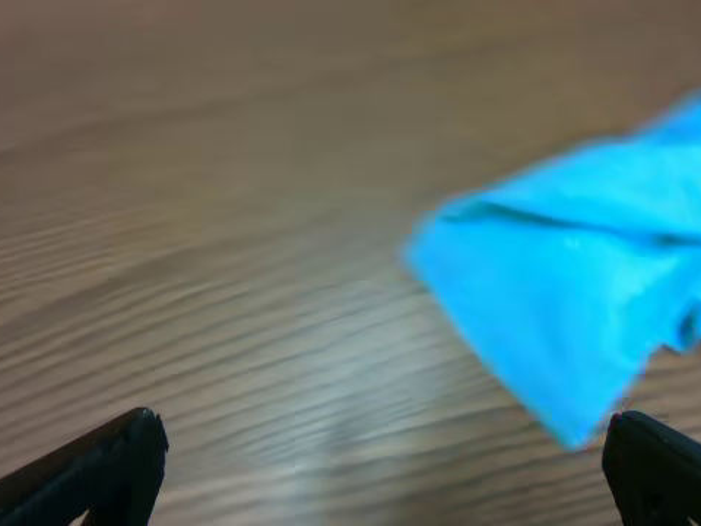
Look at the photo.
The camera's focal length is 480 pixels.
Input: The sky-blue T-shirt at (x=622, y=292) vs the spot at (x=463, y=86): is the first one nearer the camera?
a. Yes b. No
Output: a
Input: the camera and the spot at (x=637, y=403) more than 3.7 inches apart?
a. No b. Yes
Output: b
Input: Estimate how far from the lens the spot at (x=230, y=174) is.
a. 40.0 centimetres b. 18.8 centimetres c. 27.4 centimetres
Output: c
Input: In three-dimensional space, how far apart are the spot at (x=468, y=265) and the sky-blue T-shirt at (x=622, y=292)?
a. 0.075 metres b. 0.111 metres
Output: a
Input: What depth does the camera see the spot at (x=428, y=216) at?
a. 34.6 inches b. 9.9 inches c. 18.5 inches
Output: b
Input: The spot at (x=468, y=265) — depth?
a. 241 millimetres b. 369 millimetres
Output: a
